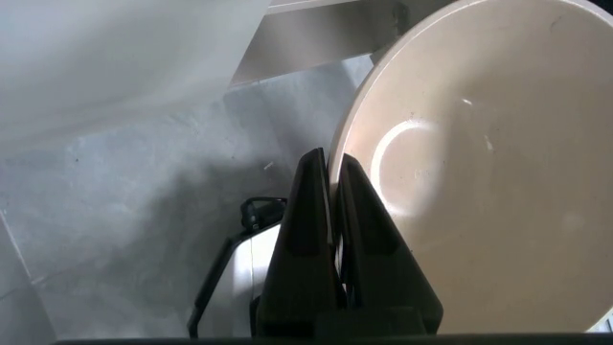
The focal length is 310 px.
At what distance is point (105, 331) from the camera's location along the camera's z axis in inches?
24.52

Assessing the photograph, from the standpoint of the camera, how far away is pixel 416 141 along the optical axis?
0.513ft

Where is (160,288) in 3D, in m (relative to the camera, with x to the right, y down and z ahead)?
(-0.312, 0.242, 0.665)

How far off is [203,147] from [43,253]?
0.35 m

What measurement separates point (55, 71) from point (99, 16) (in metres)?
0.08

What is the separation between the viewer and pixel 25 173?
0.55 metres

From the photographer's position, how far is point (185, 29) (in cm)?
25.7

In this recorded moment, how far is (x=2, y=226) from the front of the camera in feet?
1.76

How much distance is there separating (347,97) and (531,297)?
2.377 feet

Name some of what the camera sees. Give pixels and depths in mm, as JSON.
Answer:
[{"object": "large bowl", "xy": [479, 172], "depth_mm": 161}]

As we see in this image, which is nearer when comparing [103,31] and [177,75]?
[103,31]

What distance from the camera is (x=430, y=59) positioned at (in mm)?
131

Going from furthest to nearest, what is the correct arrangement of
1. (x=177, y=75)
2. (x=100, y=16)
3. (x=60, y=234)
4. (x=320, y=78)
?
(x=320, y=78) → (x=60, y=234) → (x=177, y=75) → (x=100, y=16)

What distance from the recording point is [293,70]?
654 mm

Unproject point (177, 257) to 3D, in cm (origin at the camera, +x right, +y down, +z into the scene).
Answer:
(-27.7, 17.6, 67.3)

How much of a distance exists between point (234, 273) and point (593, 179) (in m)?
0.45

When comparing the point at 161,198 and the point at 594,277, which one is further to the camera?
the point at 161,198

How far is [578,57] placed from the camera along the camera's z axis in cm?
12.2
